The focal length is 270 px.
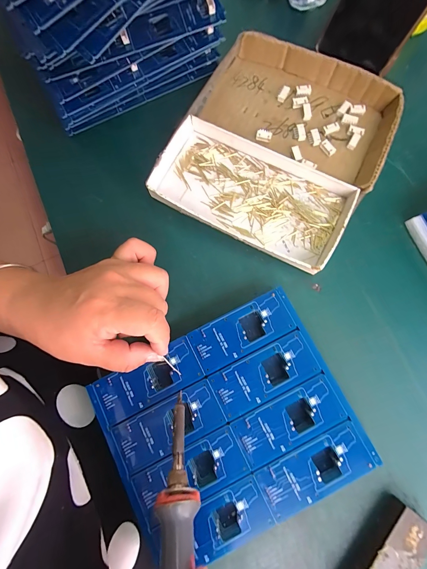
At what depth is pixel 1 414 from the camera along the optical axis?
15.7 cm

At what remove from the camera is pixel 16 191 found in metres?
1.56

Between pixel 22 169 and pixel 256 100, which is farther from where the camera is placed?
pixel 22 169

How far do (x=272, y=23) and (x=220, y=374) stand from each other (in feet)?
1.50

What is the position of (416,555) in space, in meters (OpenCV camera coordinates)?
(0.156, 0.209, 0.205)

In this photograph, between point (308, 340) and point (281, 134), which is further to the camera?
point (281, 134)

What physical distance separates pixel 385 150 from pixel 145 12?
10.89 inches

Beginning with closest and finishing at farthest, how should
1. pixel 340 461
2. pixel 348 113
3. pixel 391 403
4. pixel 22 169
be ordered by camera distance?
pixel 340 461
pixel 391 403
pixel 348 113
pixel 22 169

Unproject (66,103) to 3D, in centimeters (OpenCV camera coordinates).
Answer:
(-15.4, -18.9, 27.7)

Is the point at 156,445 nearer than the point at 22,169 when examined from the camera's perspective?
Yes

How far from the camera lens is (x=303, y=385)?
22.8cm

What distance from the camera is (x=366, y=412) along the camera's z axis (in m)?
0.25

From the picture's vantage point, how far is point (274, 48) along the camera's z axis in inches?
11.18

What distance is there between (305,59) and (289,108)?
5.1cm

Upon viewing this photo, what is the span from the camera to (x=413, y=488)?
0.23m

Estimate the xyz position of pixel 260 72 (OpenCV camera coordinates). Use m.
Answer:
(0.053, -0.240, 0.301)

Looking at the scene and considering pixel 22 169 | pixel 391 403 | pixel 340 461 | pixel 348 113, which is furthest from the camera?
pixel 22 169

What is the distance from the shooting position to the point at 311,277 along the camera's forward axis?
10.35 inches

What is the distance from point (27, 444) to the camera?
0.525 feet

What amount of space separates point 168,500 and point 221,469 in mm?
73

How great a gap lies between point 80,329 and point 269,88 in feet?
1.04

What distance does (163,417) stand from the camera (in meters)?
0.23

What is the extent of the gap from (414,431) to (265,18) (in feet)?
1.71
